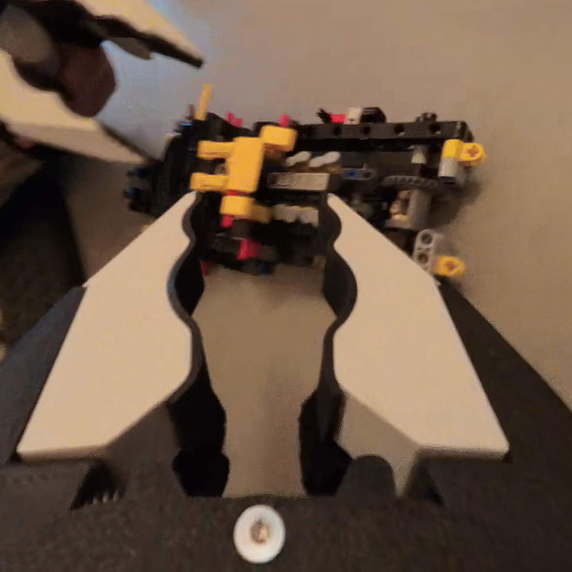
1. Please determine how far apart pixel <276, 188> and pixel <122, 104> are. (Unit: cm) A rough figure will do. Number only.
25
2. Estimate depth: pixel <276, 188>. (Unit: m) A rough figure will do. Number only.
0.20
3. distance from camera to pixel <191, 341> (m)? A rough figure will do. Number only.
0.08
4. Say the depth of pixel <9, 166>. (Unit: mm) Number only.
342
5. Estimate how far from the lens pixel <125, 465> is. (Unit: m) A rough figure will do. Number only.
0.07
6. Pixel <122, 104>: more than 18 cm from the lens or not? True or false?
true
